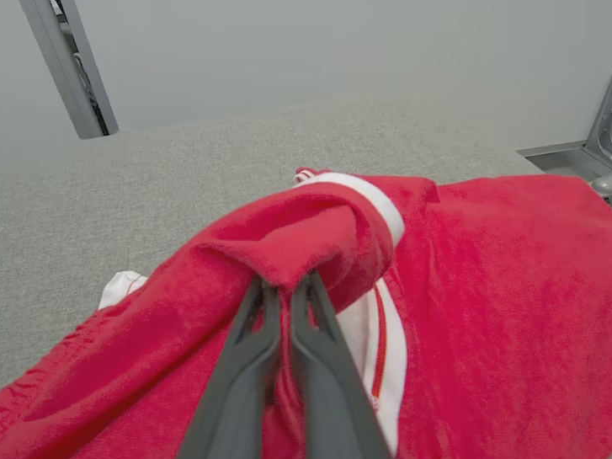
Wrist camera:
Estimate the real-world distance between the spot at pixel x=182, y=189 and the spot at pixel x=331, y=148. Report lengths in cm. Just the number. 14.0
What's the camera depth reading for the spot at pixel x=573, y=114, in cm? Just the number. 86.8
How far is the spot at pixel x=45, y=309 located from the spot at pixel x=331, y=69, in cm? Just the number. 59.6
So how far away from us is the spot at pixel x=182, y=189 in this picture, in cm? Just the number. 32.7
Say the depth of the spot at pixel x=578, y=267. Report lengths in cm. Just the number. 22.9
